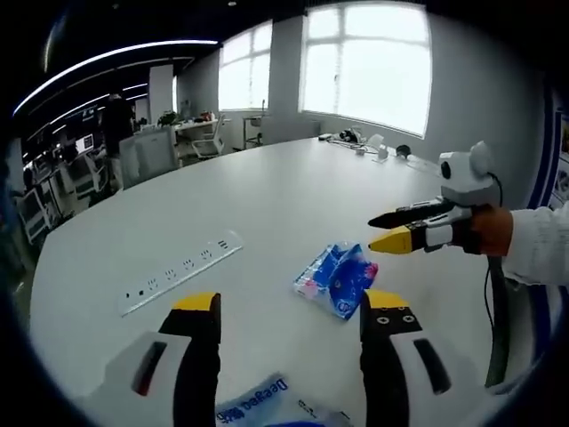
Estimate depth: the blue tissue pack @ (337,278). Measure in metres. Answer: I'd say 0.282 metres.
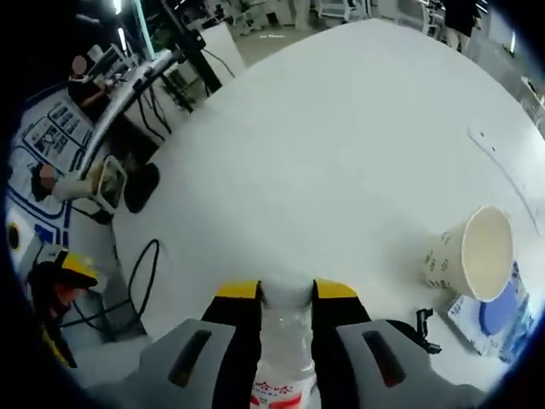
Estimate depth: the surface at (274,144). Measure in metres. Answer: I'd say 0.221 metres.
